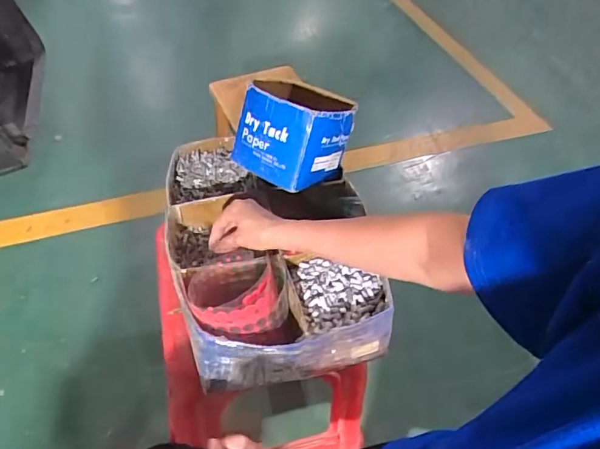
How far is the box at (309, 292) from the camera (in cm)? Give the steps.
Opposite edges: (231, 138), (231, 390)
True size ~ 36.3 cm
Size in pixels = 390 - 138 = 252 px
Focal length ~ 480 px
Depth = focal length * true size / size in pixels = 480 * 36.3 / 252 = 69.1 cm
